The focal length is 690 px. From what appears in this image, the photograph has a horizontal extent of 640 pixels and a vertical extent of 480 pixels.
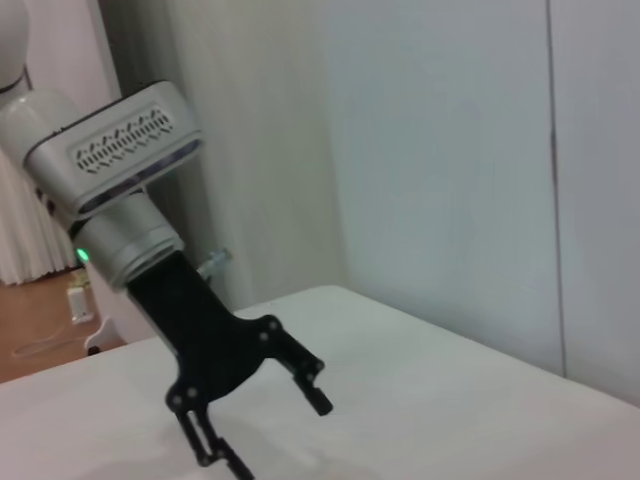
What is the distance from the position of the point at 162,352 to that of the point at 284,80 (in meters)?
0.596

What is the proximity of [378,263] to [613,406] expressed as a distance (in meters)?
0.372

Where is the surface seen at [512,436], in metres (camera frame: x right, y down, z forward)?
(0.158, 0.161, 0.565)

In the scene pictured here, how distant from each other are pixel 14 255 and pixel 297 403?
2.889m

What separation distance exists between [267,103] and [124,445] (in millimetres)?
817

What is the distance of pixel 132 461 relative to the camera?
598 mm

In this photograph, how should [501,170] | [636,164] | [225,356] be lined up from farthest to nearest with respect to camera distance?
[501,170]
[636,164]
[225,356]

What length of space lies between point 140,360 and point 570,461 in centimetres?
49.2

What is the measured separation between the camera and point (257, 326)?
17.81 inches

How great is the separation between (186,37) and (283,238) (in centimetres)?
52.8

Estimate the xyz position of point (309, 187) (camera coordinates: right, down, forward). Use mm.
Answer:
(-19, -95, 1248)

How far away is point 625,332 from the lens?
23.09 inches

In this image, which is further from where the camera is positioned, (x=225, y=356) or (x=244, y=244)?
(x=244, y=244)

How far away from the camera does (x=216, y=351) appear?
1.440ft

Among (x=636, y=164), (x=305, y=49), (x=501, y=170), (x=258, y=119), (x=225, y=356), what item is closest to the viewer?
(x=225, y=356)

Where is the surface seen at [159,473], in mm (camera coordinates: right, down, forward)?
(-133, 194, 575)

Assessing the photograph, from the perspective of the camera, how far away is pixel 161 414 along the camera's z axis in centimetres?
67.4

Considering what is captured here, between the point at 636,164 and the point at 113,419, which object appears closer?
the point at 636,164

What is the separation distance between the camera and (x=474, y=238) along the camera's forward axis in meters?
0.723

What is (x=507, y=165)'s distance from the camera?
65.4cm

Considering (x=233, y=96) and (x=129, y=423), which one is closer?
(x=129, y=423)

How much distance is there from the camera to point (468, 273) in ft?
2.451

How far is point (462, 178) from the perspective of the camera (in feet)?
2.344
